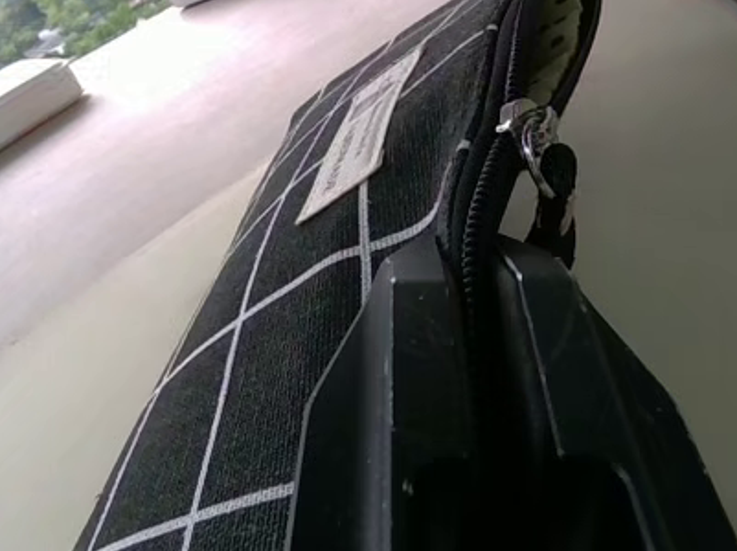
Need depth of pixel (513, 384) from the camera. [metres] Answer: ~0.069 metres.
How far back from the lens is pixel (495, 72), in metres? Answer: ~0.121 metres.
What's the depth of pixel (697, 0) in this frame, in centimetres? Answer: ~22.5 centimetres.
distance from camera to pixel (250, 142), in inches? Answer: ~10.9 inches.
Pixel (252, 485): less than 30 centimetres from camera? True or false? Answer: True.
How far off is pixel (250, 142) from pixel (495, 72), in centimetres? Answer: ~17.1 centimetres.
